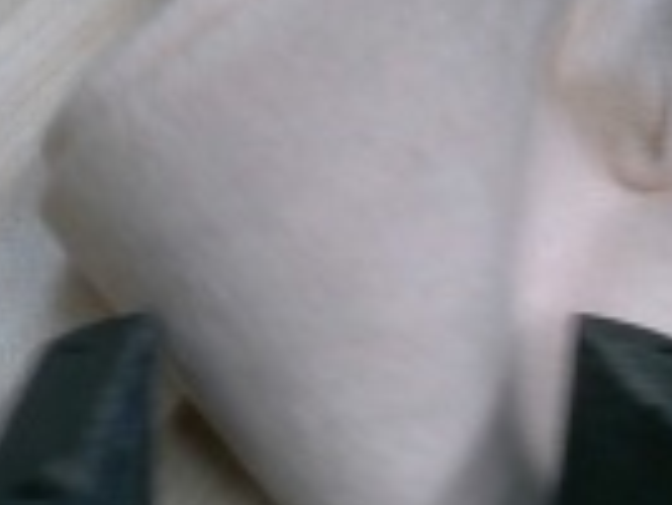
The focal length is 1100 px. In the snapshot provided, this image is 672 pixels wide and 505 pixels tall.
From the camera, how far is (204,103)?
9.1 centimetres

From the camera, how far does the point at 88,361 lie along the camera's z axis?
84 millimetres

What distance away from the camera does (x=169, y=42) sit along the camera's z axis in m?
0.09

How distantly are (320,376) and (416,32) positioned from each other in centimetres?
3.5

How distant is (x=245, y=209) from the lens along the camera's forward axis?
91mm

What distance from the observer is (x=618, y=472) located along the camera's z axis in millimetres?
82

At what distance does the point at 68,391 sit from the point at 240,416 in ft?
0.06

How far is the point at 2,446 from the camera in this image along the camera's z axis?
0.234 feet

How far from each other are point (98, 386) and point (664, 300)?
60 mm

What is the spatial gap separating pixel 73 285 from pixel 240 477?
0.03 m

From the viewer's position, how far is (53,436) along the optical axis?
72 millimetres

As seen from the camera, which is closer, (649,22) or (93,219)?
(93,219)

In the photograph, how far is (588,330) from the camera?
0.09 m

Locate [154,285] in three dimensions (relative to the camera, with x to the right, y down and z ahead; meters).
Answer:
(-0.015, 0.003, 0.092)

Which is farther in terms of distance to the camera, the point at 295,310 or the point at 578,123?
the point at 578,123

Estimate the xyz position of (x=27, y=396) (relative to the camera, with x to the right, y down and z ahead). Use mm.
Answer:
(-23, 11, 79)

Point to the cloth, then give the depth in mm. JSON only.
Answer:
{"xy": [457, 164], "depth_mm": 103}

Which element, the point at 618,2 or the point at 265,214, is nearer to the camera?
the point at 265,214
